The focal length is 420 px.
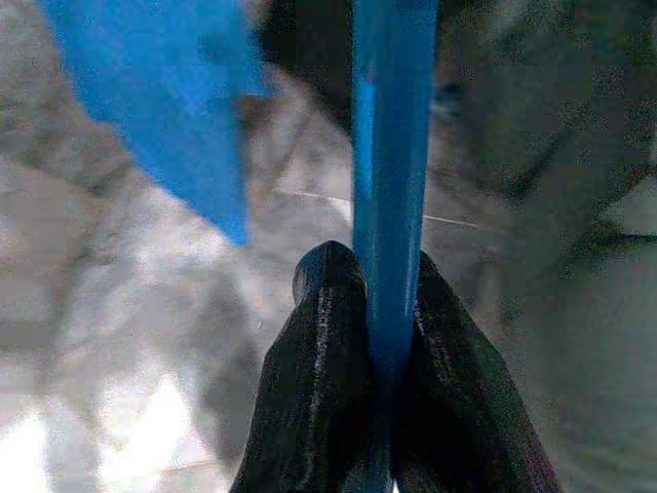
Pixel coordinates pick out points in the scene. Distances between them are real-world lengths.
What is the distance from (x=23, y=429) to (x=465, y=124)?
1.048m

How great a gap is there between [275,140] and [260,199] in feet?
0.529

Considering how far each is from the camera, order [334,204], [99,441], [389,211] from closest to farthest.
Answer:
[389,211]
[99,441]
[334,204]

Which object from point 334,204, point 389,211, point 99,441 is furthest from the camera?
point 334,204

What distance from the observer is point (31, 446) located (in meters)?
0.703

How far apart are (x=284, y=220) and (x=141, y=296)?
0.322 meters

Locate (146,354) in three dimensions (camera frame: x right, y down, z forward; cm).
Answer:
(-34.1, 21.1, 77.2)

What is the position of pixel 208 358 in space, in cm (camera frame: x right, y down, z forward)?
(-22.5, 21.9, 77.4)

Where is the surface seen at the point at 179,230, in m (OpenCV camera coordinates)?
(-0.313, -0.022, 0.865)

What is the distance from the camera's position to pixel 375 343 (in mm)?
64

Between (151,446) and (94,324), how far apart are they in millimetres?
255

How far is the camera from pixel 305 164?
94.6cm

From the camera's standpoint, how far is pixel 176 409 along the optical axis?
2.410 feet

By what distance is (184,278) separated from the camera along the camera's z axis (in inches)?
32.63

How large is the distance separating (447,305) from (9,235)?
1024mm

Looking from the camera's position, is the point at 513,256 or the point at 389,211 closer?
the point at 389,211

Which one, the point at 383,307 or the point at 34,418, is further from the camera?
the point at 34,418

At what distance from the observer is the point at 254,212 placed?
0.890 metres

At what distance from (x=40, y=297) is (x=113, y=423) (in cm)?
29.7

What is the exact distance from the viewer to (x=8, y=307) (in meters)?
0.807

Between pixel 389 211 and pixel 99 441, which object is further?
pixel 99 441

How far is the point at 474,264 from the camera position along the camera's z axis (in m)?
0.889

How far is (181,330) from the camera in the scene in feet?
2.602
